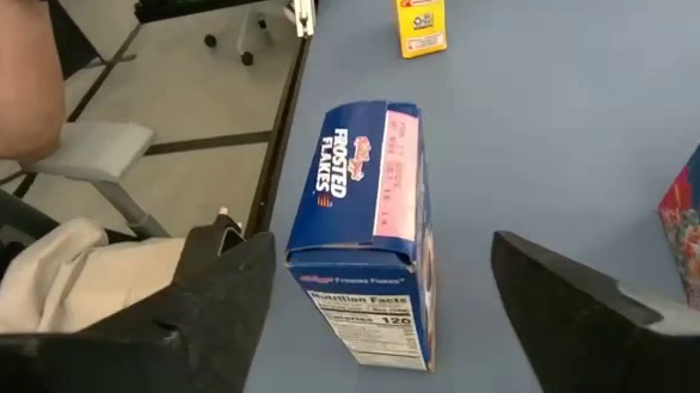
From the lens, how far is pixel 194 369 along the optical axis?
0.062 m

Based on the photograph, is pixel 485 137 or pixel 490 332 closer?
pixel 490 332

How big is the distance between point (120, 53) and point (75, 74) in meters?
0.294

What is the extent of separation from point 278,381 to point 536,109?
27.1 centimetres

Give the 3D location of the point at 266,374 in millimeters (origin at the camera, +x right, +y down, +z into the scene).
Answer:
(-48, 104, 229)

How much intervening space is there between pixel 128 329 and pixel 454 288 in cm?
20.5

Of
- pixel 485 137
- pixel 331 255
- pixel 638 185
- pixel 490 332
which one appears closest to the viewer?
pixel 331 255

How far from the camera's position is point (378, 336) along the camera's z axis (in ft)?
0.558

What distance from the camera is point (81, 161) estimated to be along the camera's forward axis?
0.412 meters

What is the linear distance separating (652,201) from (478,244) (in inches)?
4.41

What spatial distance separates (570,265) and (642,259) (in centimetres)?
18.6

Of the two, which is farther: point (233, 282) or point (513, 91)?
point (513, 91)

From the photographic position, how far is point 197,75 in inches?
81.32

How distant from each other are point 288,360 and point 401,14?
290 millimetres

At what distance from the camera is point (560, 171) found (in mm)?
266

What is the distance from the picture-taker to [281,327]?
0.244m

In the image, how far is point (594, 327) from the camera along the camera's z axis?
0.069 m

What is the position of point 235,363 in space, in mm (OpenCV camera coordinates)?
(-23, 34, 80)

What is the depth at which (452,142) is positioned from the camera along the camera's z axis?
0.303 m

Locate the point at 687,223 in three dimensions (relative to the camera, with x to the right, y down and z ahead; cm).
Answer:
(17.5, 1.4, 19.7)

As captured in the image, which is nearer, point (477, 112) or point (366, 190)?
point (366, 190)

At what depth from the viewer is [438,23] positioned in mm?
346

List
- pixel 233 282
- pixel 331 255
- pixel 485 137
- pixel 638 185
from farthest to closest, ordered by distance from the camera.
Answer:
pixel 485 137 → pixel 638 185 → pixel 331 255 → pixel 233 282
